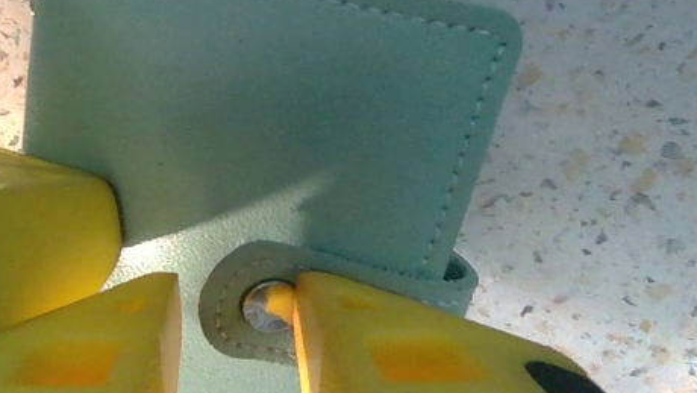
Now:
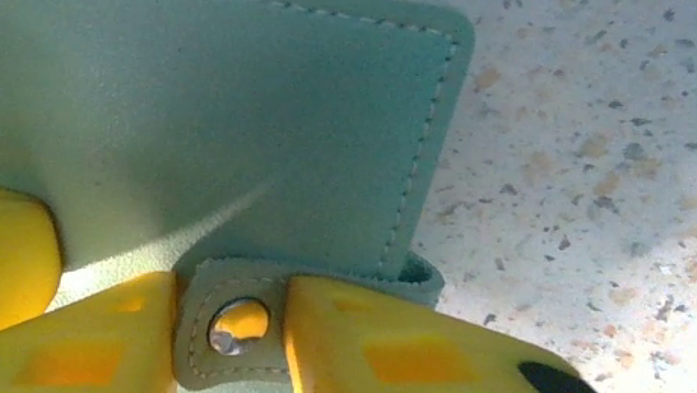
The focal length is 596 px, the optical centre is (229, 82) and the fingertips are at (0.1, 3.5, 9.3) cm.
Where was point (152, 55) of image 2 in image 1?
[214, 45]
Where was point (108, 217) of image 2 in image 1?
[166, 196]
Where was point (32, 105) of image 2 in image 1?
[107, 88]
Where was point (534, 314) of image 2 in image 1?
[570, 307]
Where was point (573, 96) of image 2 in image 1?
[612, 95]
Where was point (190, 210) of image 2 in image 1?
[243, 193]
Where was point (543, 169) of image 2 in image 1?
[582, 165]
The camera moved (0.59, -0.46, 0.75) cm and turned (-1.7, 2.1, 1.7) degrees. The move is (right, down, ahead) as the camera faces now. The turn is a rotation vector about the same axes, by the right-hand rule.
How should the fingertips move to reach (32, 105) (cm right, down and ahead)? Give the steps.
In image 1: (107, 88)
Lens distortion: small
Corrected for the turn = (107, 88) rotated by (1.7, -2.1, -1.7) degrees = (84, 74)
Parallax in x = 84 - 32 = 52 px
Pixels from centre = 84 - 229 = -145 px
Depth = (focal length * move right - pixels from centre * move ahead) / parallax = (596 * 0.59 - (-145) * 0.75) / 52 = (351.64 - (-108.75)) / 52 = 460.39 / 52 = 8.9 cm
Right of the camera = (x - centre x) * depth / focal length = (32 - 229) * 8.9 / 596 = -2.9 cm
Down from the camera = (y - centre y) * depth / focal length = (105 - 82) * 8.9 / 596 = 0.3 cm
From the fingertips = (right, down, depth) - fingertips = (-2.9, 0.3, 8.9) - (0.1, 3.5, 9.3) = (-3.0, -3.2, -0.4) cm
If I closed now, would that point be between the fingertips? no
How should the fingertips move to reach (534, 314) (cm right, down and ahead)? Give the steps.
In image 1: (570, 307)
Lens distortion: small
Corrected for the turn = (570, 307) rotated by (1.7, -2.1, -1.7) degrees = (544, 273)
Parallax in y = 273 - 314 = -41 px
Pixels from centre = 273 - 82 = 191 px
Depth = (focal length * move down - pixels from centre * move ahead) / parallax = (596 * (-0.46) - 191 * 0.75) / (-41) = (-274.16 - 143.25) / (-41) = -417.41 / (-41) = 10.2 cm
Right of the camera = (x - centre x) * depth / focal length = (534 - 229) * 10.2 / 596 = 5.2 cm
Down from the camera = (y - centre y) * depth / focal length = (314 - 82) * 10.2 / 596 = 4.0 cm
From the fingertips = (right, down, depth) - fingertips = (5.2, 4.0, 10.2) - (0.1, 3.5, 9.3) = (5.1, 0.5, 0.9) cm
If I closed now, would that point be between the fingertips? no
